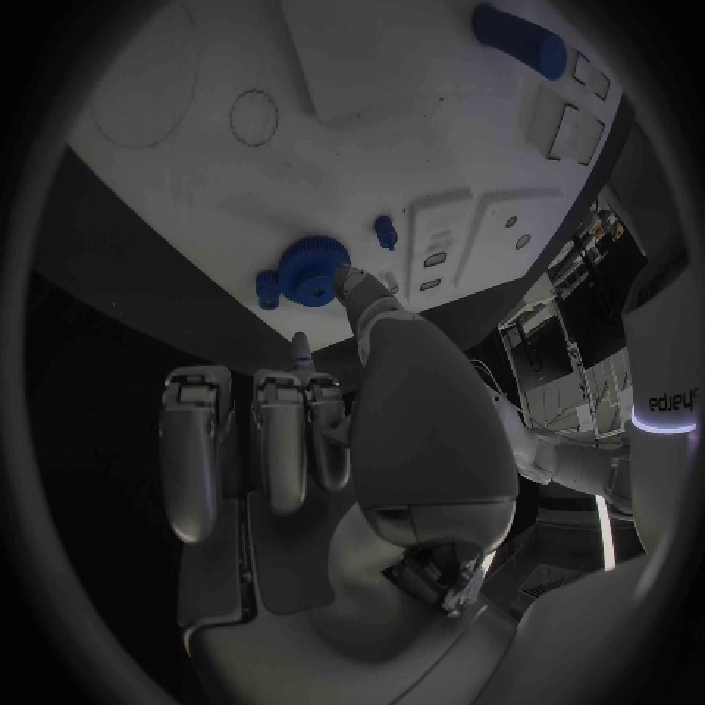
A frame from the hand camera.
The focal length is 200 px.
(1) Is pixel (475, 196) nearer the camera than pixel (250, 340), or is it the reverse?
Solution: pixel (475, 196)
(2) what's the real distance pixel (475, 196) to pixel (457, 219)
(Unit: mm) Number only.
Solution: 22
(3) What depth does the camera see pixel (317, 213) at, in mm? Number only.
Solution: 115
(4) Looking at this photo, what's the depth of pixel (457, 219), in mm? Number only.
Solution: 131
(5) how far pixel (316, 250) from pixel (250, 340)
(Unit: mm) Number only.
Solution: 145
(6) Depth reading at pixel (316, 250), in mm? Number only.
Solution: 128
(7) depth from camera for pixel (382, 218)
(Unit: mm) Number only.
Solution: 128
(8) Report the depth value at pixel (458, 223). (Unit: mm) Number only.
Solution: 135
